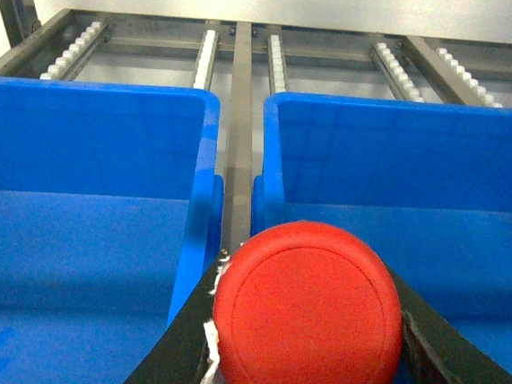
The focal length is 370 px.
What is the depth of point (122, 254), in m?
0.410
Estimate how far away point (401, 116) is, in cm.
39.2
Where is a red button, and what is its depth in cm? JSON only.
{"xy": [307, 312], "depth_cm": 6.7}
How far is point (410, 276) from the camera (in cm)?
42.6
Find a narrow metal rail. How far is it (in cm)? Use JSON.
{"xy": [238, 132], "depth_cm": 57.3}
